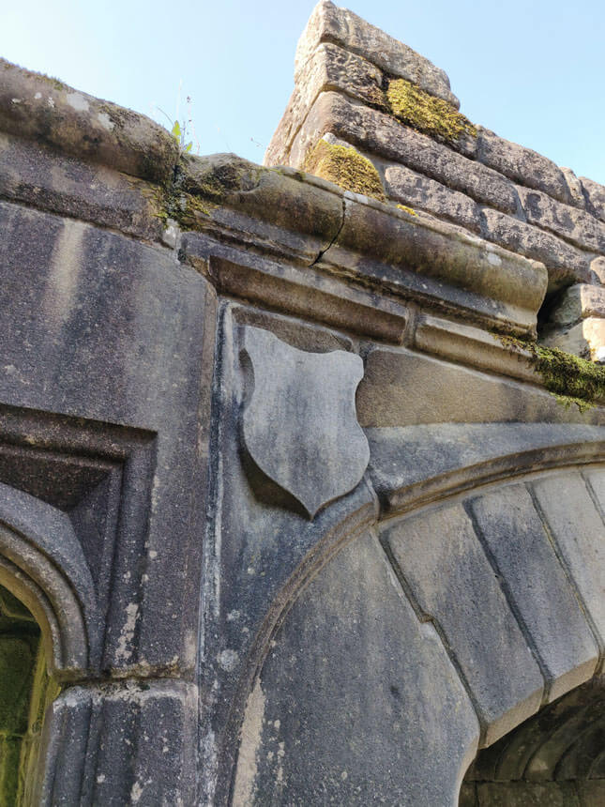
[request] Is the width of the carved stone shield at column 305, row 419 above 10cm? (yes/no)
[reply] yes
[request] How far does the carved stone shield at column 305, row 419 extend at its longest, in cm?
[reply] 34cm
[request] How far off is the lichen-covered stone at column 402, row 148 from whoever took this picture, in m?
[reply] 2.49m
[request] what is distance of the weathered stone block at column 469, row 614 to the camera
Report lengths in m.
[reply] 1.81m
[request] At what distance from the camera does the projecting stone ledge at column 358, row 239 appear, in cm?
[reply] 196cm
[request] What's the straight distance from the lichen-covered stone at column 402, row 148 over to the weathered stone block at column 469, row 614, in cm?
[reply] 127cm
